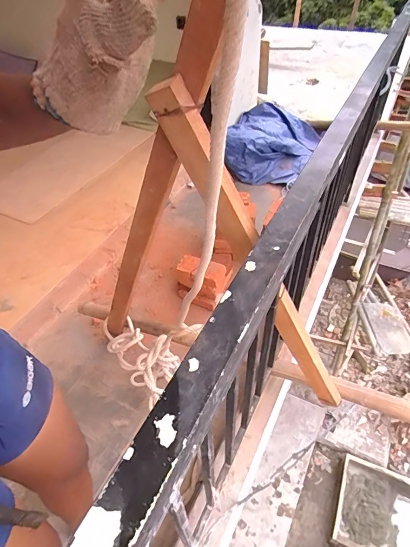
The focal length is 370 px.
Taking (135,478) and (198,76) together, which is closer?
(135,478)

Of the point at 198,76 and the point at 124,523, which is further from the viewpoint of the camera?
the point at 198,76

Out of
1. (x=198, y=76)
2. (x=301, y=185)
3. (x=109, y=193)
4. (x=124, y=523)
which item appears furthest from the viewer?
(x=109, y=193)

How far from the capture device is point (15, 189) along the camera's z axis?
2.152 meters

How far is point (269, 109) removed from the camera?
2.617 m

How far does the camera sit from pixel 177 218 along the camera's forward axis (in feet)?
7.143

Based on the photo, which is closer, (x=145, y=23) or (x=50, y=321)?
(x=145, y=23)

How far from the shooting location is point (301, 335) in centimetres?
92.2

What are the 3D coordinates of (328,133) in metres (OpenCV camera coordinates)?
(0.321, -0.364, 0.947)

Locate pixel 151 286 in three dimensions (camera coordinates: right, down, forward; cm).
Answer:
(-27.0, 6.4, 184.1)

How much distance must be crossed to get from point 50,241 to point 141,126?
126.0 centimetres

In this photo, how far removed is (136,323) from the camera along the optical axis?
56.11 inches

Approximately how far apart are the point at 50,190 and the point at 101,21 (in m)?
2.270

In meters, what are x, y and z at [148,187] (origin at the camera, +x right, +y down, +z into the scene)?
(-0.124, -0.189, 0.803)

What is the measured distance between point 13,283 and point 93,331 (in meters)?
0.476

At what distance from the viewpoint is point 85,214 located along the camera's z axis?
209.4cm

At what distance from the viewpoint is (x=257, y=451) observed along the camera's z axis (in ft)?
3.803

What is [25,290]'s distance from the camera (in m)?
1.727

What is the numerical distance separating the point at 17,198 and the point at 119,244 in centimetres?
71.5

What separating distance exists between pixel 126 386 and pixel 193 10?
1.271 m

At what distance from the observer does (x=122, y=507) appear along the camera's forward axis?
15.09 inches

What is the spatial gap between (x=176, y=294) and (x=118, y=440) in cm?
68.4

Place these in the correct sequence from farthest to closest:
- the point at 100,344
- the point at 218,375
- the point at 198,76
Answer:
1. the point at 100,344
2. the point at 198,76
3. the point at 218,375
